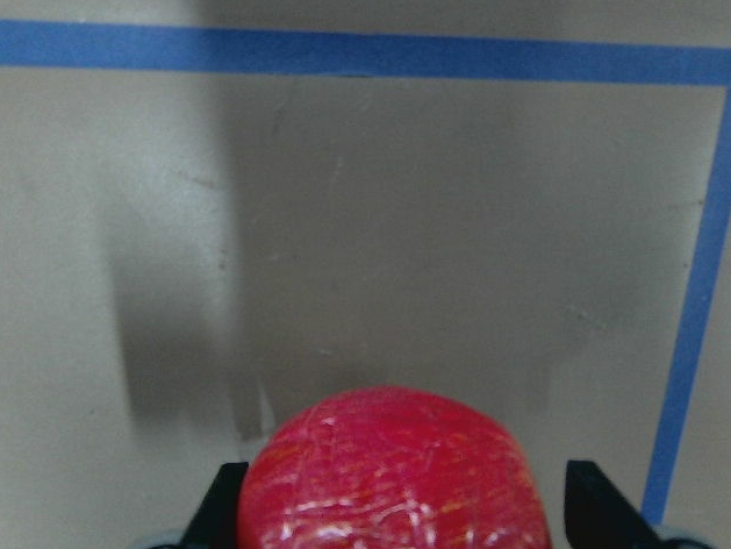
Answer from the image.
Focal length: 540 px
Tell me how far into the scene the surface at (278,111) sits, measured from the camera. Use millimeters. 136 mm
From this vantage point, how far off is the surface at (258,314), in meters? 0.151 m
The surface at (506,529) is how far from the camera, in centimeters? 12.9 cm
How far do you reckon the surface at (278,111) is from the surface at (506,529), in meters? 0.117 m
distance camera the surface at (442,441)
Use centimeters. 13.4 cm
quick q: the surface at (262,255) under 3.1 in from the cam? no
